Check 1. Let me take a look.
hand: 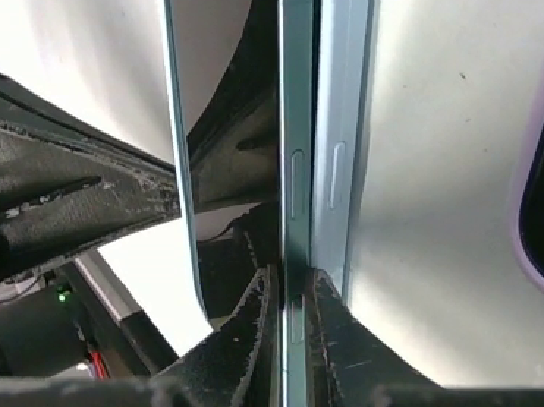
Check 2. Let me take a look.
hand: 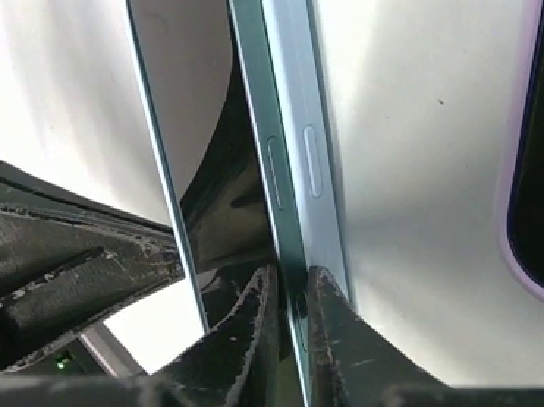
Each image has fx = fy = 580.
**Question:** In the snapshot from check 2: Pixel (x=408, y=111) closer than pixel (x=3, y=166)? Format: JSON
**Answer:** {"answer": true}

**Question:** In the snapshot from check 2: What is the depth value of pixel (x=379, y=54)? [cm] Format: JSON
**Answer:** {"answer_cm": 12}

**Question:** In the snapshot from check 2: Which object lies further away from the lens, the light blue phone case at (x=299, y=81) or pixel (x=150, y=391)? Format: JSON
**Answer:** {"answer": "light blue phone case at (x=299, y=81)"}

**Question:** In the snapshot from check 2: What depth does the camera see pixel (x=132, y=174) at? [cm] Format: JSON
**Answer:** {"answer_cm": 25}

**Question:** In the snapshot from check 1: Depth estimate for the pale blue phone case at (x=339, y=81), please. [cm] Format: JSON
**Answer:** {"answer_cm": 12}

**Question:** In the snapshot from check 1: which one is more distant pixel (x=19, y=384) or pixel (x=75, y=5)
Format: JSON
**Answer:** {"answer": "pixel (x=75, y=5)"}

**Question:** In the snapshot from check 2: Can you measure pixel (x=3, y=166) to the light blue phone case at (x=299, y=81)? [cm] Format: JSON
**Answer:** {"answer_cm": 13}

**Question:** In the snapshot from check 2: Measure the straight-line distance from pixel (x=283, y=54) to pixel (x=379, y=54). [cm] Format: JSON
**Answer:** {"answer_cm": 2}

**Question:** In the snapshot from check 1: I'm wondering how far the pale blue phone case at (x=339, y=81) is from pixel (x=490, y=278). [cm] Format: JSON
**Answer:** {"answer_cm": 5}

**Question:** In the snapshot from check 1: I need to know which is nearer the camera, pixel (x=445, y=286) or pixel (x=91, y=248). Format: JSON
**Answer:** {"answer": "pixel (x=445, y=286)"}

